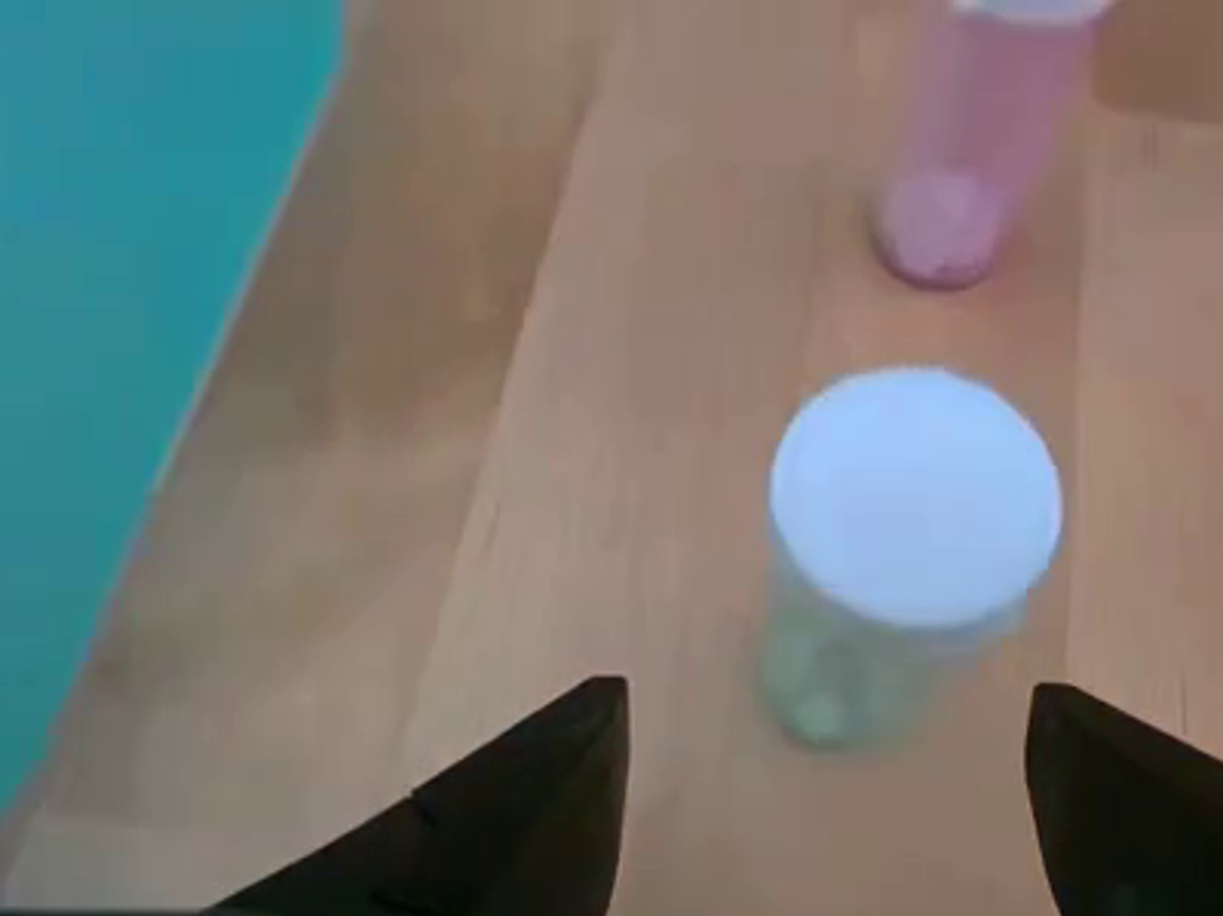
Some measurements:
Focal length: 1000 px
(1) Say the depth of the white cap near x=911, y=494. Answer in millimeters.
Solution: approximately 91 mm
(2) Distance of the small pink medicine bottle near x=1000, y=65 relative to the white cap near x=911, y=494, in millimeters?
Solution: approximately 73 mm
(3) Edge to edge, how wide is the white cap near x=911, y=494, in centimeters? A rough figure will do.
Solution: approximately 3 cm
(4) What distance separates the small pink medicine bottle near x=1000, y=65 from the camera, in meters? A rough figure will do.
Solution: approximately 0.13 m
